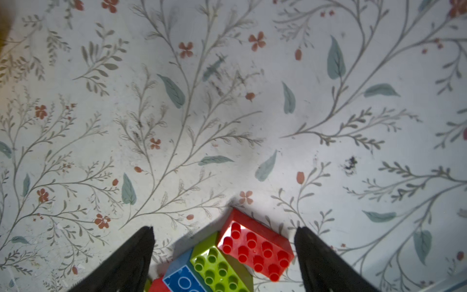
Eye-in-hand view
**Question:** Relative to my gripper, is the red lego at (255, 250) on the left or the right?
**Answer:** Right

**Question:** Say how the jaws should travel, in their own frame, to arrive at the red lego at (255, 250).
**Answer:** 26 mm right, 62 mm down, 32 mm forward

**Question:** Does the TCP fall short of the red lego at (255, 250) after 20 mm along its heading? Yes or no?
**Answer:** Yes

